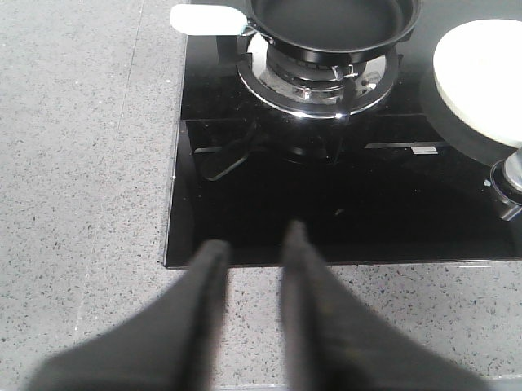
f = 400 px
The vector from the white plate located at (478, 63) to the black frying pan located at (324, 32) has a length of 197 millimetres.
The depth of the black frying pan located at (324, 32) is 371 millimetres.
